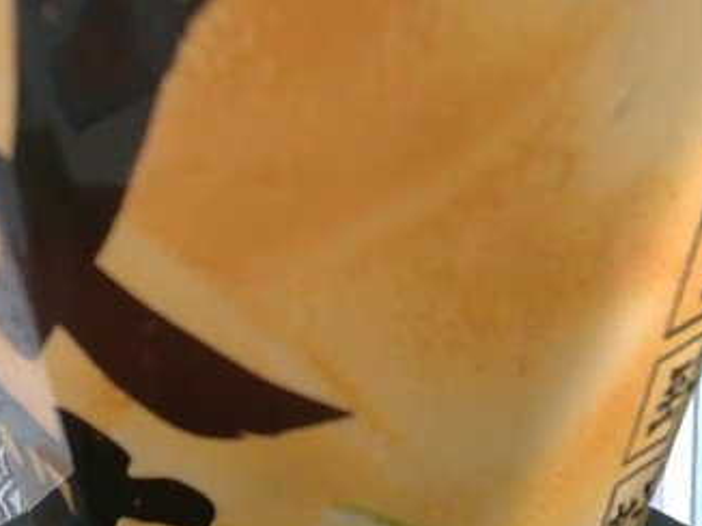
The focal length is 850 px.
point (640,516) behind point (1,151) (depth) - 22 mm.
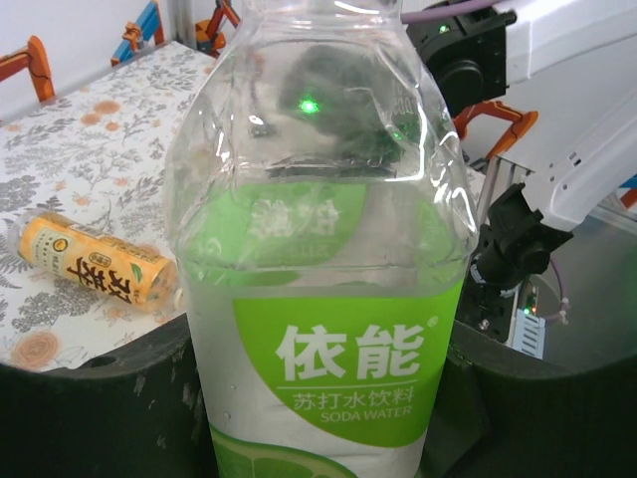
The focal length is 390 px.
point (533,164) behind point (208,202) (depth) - 677 mm.
